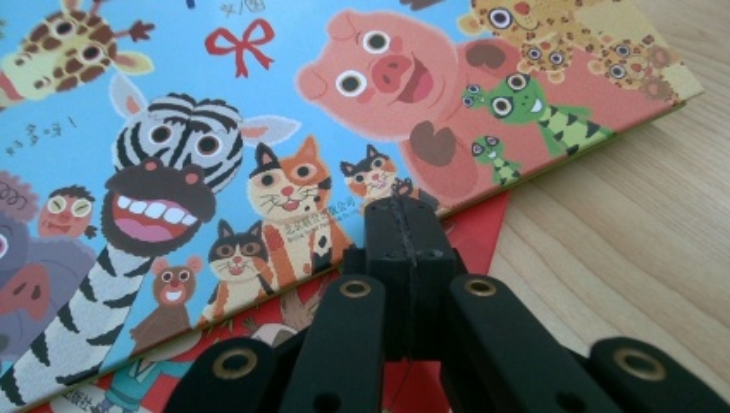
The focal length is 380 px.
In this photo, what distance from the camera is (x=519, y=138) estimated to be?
0.108 metres

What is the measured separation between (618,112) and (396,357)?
9.4 cm

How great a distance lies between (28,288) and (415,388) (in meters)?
0.100

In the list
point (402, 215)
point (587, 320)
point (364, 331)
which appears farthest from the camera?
point (587, 320)

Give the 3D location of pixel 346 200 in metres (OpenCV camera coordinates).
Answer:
(-0.005, -0.001, 0.099)

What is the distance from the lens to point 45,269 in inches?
3.80

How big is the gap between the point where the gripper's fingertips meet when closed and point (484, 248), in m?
0.030

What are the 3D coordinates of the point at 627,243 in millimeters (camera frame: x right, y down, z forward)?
(85, 12, 119)

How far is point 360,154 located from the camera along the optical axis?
107 millimetres

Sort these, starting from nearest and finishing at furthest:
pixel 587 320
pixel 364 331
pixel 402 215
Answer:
pixel 364 331, pixel 402 215, pixel 587 320

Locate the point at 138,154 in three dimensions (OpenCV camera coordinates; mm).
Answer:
(-67, -16, 111)

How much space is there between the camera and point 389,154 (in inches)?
4.22

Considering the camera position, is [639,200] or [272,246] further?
[639,200]

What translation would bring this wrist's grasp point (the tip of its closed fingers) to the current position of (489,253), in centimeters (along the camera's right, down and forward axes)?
(3.0, 0.8, 0.4)

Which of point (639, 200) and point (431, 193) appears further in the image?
point (639, 200)

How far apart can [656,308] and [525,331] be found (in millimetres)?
80

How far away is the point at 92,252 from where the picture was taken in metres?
0.098

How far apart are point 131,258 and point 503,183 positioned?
100 millimetres

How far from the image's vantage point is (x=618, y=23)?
0.124 metres

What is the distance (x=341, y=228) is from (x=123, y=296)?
0.185ft

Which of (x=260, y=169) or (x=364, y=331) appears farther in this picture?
(x=260, y=169)

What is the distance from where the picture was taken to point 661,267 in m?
0.114

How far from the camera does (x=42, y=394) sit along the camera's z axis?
84mm

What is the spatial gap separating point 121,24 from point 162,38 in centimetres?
2.0

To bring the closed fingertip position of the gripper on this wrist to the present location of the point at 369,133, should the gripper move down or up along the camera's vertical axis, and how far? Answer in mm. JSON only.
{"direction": "up", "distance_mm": 28}

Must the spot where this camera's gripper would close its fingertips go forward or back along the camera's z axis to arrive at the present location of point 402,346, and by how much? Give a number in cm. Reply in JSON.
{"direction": "back", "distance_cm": 3.8}

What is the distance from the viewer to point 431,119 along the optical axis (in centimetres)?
11.4
